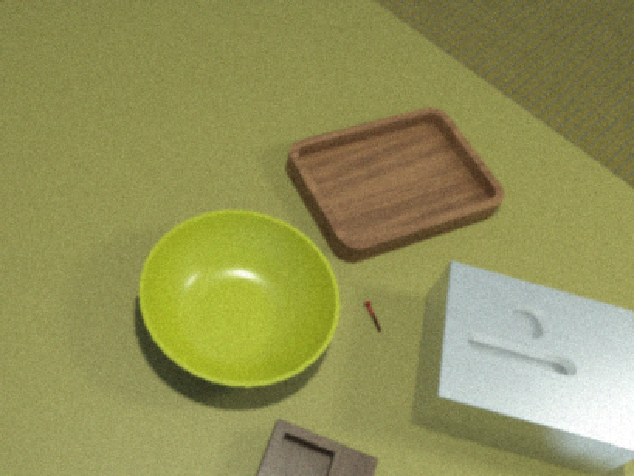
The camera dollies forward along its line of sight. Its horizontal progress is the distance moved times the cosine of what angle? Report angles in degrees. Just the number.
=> 53
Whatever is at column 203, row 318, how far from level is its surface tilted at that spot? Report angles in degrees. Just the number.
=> 0
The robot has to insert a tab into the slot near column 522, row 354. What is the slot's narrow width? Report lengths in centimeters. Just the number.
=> 1.4
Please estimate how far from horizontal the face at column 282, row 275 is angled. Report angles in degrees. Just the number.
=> 42
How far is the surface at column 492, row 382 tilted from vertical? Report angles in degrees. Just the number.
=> 90
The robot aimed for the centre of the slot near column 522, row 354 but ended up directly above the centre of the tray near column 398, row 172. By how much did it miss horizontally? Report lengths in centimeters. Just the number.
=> 19.4
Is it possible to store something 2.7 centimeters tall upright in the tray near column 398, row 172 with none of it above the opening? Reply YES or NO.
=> NO
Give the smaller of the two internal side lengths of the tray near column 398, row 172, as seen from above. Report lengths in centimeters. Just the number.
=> 10.5
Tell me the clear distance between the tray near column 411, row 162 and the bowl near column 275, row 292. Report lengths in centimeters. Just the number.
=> 3.7
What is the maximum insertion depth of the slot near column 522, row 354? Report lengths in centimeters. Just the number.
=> 1.1
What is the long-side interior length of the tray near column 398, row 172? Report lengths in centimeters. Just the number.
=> 15.2
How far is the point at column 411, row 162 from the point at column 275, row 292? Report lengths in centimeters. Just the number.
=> 19.3
